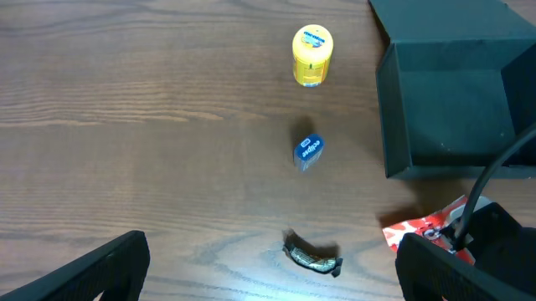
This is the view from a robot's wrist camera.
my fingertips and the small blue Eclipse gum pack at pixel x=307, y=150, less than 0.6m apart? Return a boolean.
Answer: True
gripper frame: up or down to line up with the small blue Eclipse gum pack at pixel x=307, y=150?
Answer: Down
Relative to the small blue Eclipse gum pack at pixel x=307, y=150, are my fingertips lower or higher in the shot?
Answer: Lower
